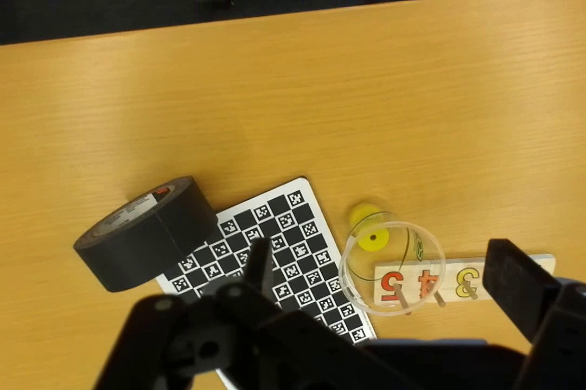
The width across the black tape roll works out to 0.113 m.
The black tape roll has a depth from the camera of 0.325 m.
